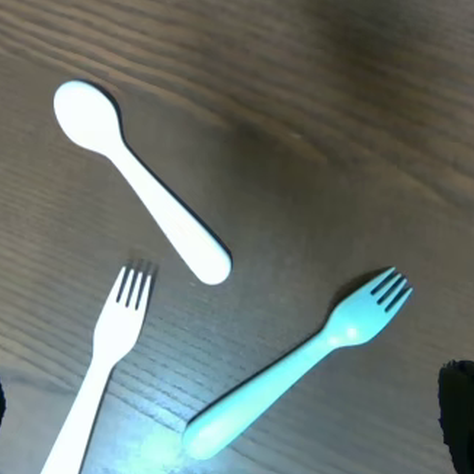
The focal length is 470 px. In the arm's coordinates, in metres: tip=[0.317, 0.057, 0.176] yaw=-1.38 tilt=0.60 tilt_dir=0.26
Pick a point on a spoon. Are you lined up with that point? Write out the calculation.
Spoon: pixel (86, 111)
Spot straight below the gripper: (226, 320)
Error right in the image ~ -0.088 m
Error up in the image ~ 0.128 m
Image right, in the arm's axes = (cos(yaw), sin(yaw)) = (cos(-1.38), sin(-1.38)) = (0.190, -0.982)
Image up, in the arm's axes = (-sin(yaw), cos(yaw)) = (0.982, 0.190)
Move = error right * image right + error up * image up = -0.088 * (0.190, -0.982) + 0.128 * (0.982, 0.190) = (0.109, 0.111) m
Target = tip + move = (0.317, 0.057) + (0.109, 0.111) = (0.426, 0.168) m
Distance to move = sqrt(0.109**2 + 0.111**2) = 0.156 m
Lined up (within 0.02 m)? 0.156 >= 0.02, so no
